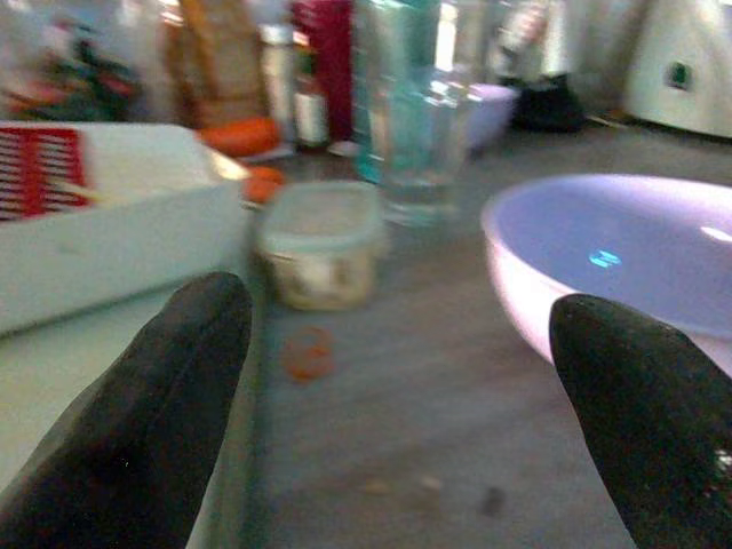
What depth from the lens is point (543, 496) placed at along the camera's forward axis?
0.476ft

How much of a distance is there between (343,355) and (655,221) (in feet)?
0.565

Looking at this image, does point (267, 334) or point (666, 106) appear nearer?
point (267, 334)

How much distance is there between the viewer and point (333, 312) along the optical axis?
0.796 ft

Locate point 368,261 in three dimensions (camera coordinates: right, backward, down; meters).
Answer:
(-0.001, -0.235, -0.006)

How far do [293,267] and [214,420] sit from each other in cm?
15.6

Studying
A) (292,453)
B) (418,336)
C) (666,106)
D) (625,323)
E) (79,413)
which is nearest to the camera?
(79,413)

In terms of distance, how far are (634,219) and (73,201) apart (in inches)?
10.94

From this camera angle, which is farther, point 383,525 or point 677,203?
point 677,203

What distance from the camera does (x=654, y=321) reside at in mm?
79

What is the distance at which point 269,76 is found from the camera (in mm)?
522

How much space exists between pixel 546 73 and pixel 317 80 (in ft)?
0.966

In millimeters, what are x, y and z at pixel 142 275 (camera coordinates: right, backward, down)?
(-105, -211, 1)

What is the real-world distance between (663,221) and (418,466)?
179 mm

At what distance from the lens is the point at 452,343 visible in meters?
0.216

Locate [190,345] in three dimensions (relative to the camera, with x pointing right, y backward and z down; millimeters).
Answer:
(-27, -69, 11)

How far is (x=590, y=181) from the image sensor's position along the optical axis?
0.780ft

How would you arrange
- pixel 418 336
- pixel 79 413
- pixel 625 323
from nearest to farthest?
1. pixel 79 413
2. pixel 625 323
3. pixel 418 336

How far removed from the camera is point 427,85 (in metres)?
0.294

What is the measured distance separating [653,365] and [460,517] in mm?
96

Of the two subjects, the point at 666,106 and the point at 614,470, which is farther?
the point at 666,106

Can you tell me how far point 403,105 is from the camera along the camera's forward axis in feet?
0.982

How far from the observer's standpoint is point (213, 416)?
78mm
